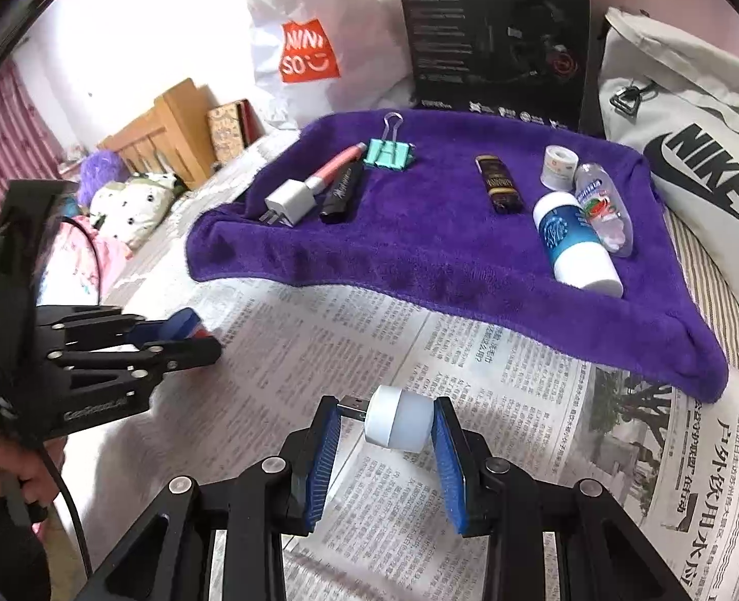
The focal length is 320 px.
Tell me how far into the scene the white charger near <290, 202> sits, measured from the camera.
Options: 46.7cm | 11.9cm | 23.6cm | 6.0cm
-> 23.6cm
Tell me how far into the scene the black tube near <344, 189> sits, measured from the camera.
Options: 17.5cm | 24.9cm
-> 24.9cm
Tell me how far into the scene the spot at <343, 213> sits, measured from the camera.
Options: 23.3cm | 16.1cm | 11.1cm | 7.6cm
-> 23.3cm
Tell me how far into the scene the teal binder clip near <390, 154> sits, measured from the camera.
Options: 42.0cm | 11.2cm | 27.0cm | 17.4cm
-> 27.0cm
